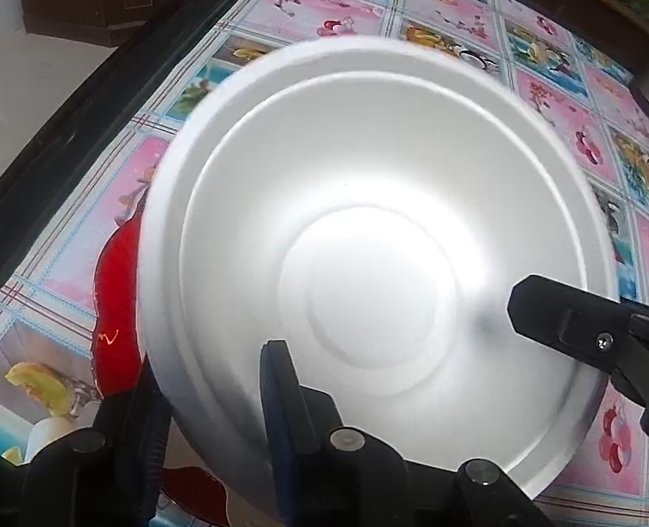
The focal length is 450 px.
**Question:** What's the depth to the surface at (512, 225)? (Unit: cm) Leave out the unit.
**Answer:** 16.0

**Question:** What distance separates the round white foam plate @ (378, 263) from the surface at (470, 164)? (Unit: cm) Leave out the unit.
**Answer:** 5.0

